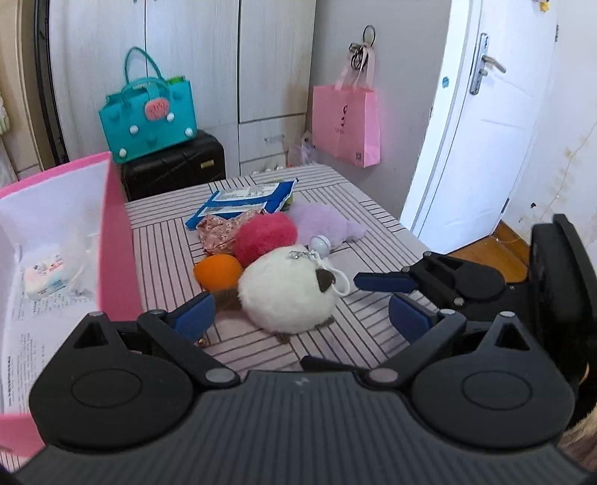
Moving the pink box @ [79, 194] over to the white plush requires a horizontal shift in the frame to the right.
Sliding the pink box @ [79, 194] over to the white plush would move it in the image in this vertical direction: down.
